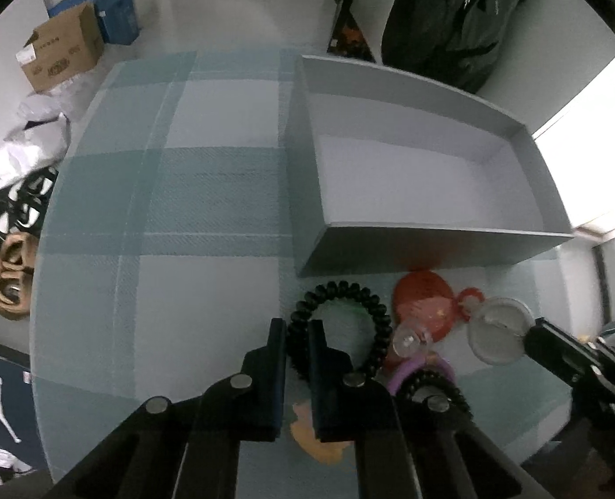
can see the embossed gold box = no
